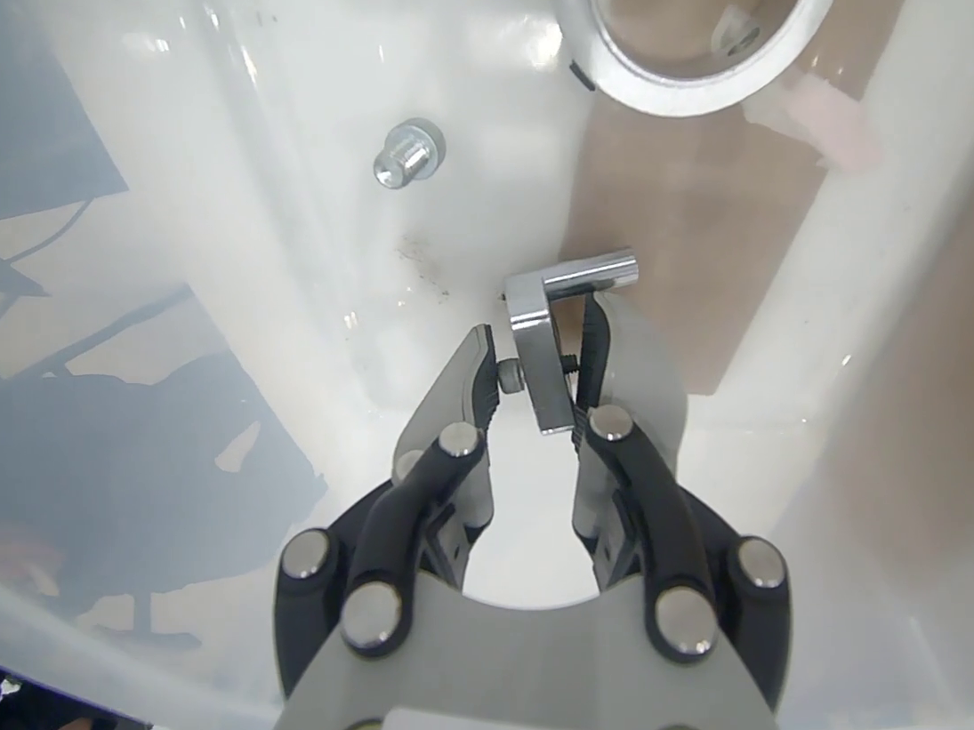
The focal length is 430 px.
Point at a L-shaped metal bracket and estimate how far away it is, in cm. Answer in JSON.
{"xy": [537, 344], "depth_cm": 10.9}
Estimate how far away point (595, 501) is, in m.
0.088
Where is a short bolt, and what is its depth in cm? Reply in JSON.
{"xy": [409, 151], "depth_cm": 9.2}
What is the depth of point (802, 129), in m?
0.098
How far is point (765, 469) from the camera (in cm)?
17.5
